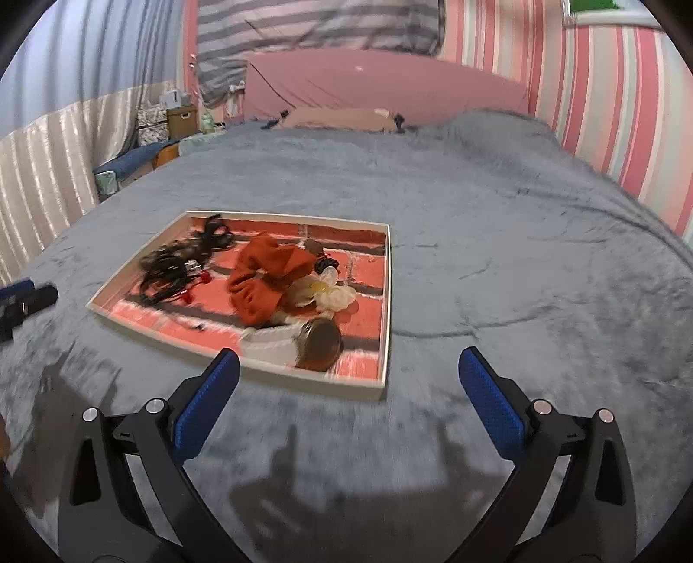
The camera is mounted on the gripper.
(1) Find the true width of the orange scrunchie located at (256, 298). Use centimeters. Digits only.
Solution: 7.9
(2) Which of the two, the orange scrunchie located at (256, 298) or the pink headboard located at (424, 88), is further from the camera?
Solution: pink headboard
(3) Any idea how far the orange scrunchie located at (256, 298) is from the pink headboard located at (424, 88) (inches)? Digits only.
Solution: 69.2
